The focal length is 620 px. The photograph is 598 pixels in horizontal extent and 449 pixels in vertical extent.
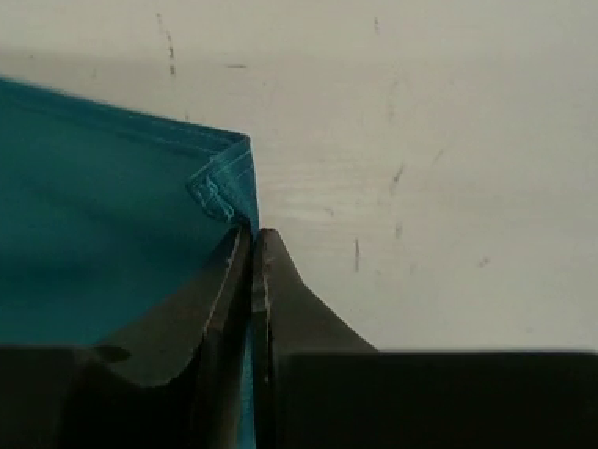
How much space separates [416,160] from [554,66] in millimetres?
91

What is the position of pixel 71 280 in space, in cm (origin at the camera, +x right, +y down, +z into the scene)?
(-9.9, 2.4, 26.7)

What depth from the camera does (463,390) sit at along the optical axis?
33 millimetres

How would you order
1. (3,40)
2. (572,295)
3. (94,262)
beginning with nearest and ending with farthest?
(94,262), (3,40), (572,295)

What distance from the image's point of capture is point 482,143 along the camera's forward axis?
314 millimetres

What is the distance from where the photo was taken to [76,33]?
0.967 feet

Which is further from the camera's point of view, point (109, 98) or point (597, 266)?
point (597, 266)

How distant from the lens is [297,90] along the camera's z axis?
0.305 m

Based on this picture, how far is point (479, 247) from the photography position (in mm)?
311

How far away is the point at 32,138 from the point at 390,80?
0.575ft

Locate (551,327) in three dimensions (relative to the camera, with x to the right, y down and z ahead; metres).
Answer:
(0.125, 0.051, 0.313)

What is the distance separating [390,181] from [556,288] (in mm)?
99

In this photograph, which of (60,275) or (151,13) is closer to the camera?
(60,275)

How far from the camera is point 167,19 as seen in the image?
300mm

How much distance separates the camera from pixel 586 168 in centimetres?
31.9

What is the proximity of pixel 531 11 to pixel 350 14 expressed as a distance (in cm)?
9.7

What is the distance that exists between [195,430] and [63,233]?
23.5cm

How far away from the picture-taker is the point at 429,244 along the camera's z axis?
0.309 metres

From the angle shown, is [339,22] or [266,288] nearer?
[266,288]

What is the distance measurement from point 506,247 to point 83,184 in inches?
8.11

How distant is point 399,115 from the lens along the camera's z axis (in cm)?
31.0

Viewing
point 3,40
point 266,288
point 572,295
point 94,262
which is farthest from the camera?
point 572,295

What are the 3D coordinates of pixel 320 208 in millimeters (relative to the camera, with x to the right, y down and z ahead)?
(11, -9, 304)
